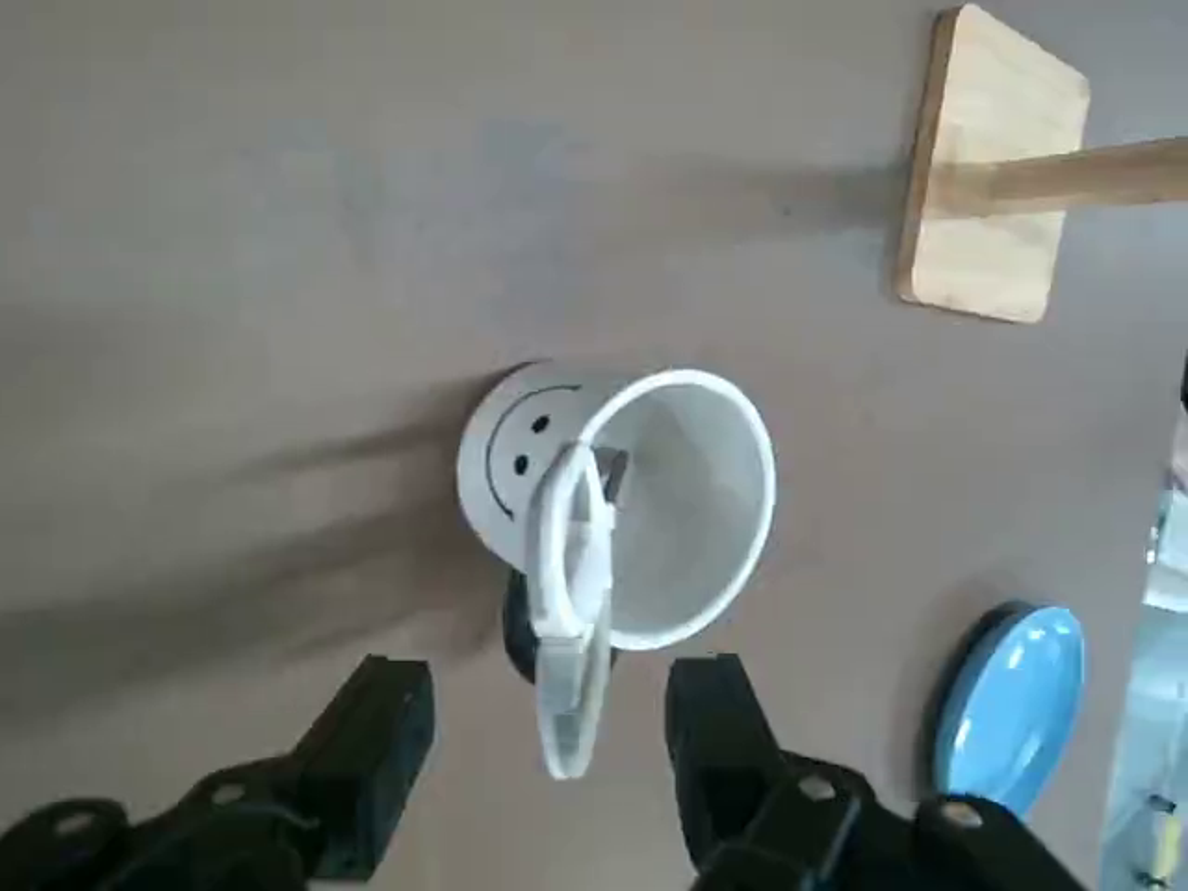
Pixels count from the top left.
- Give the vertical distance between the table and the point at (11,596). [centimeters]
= 0.0
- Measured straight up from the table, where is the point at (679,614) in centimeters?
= 7.9
